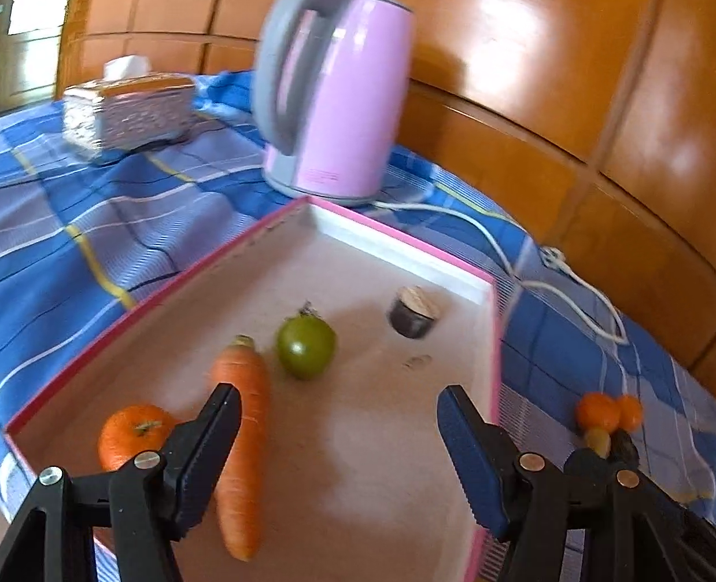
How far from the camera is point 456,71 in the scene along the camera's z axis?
1.462ft

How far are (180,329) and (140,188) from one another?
0.22 metres

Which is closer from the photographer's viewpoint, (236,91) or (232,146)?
(232,146)

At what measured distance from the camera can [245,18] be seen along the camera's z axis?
1.745 ft

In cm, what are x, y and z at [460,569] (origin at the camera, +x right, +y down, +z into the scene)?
(4.4, 11.4, 10.8)

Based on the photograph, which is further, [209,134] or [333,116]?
[209,134]

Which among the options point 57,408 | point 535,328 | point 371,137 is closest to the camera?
point 57,408

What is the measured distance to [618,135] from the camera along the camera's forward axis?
0.38 metres

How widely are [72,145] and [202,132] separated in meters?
0.20

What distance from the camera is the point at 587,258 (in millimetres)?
475

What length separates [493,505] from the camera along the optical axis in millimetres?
67

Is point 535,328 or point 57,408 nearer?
point 57,408

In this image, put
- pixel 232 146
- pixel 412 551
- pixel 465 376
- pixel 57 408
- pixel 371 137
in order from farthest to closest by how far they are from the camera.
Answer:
1. pixel 232 146
2. pixel 371 137
3. pixel 465 376
4. pixel 412 551
5. pixel 57 408

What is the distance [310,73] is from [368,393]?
11.47 inches

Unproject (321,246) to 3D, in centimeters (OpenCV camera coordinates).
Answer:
(-3.2, -3.9, 31.2)

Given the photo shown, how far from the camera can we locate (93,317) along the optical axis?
0.17m

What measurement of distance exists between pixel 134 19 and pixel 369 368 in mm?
1094

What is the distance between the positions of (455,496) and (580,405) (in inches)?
6.26

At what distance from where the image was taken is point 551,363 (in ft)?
0.98

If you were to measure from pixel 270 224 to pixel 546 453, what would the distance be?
0.896 feet

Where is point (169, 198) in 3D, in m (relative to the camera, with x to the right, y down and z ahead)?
(-0.190, -0.094, 0.316)

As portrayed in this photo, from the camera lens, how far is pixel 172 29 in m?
0.60

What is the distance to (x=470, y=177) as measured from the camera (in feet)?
1.68
